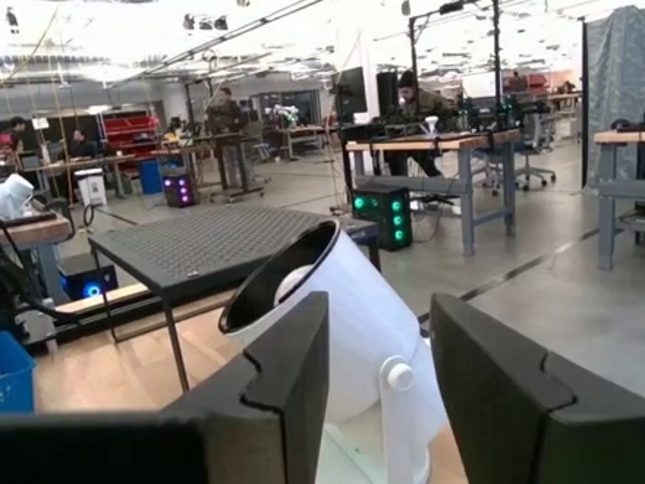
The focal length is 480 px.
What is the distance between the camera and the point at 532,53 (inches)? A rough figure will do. 189 inches.
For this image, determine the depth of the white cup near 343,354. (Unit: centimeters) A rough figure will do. 29 centimeters.
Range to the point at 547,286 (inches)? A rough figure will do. 104 inches.
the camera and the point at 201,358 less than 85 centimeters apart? Yes.
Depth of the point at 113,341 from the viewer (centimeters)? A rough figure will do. 68 centimeters.
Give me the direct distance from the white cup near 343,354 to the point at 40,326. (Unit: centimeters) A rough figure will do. 57 centimeters.
